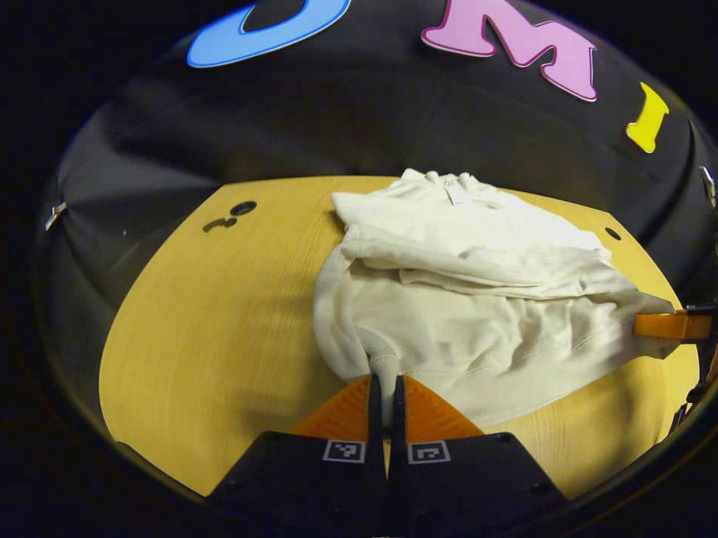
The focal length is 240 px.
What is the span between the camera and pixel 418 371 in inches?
5.93

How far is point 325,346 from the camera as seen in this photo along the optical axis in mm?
162

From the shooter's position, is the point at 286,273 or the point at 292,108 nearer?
the point at 286,273

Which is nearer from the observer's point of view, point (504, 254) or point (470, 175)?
point (504, 254)

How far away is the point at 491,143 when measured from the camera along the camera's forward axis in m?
0.339

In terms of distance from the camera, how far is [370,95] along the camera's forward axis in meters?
0.288

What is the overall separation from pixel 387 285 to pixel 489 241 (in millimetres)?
158

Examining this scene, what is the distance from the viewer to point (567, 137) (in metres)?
0.260

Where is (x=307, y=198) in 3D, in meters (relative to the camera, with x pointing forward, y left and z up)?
(0.418, 0.097, 0.147)

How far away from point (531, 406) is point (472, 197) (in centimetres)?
38.5

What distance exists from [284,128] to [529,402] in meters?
0.547

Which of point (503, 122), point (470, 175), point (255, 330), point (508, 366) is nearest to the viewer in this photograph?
point (508, 366)

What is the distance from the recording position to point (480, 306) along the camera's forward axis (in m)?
0.203

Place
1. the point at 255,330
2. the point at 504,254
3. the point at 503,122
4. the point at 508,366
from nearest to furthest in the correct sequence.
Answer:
the point at 508,366 < the point at 255,330 < the point at 504,254 < the point at 503,122

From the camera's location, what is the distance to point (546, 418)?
11.5 cm

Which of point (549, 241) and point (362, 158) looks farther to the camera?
point (362, 158)

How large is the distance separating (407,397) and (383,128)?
43.6 cm

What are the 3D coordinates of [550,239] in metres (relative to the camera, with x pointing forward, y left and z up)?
(0.276, -0.286, 0.054)

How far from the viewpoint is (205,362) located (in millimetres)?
187

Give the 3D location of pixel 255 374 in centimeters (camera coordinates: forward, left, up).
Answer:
(18.1, 9.6, -10.5)

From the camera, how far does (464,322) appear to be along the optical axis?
190 mm

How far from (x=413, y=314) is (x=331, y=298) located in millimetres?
71

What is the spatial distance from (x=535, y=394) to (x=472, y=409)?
0.057 m
